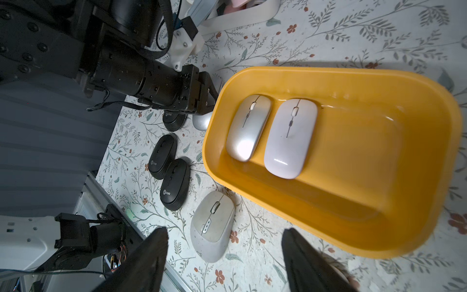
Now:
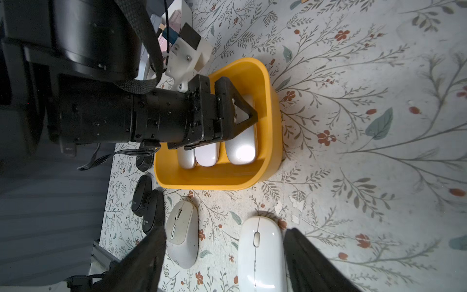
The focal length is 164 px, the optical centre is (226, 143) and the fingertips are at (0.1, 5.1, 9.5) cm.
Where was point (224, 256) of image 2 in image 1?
[258, 273]
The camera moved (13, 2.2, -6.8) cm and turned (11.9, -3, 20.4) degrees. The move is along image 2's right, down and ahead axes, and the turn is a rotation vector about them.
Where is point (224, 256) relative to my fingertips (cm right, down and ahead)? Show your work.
In image 1: (258, 273)
Lens distortion: small
With the camera's turn undone = (258, 273) rotated by (-11.9, 3, -20.4) degrees = (336, 316)
Parallax in x = 336 - 224 = 112 px
Pixels from centre = 336 - 226 = 110 px
Depth = (focal length * move right - pixels from centre * move ahead) / parallax = (164 * 13 - 110 * (-6.8)) / 112 = (2132 - (-748)) / 112 = 2880 / 112 = 25.7 cm
Right of the camera ~ -0.3 cm
Down from the camera ~ 16.6 cm
Offset = (right, down, depth) - fingertips = (-0.3, 16.6, 25.7) - (0.1, 5.1, 9.5) = (-0.4, 11.5, 16.2) cm
Between the fingers? no
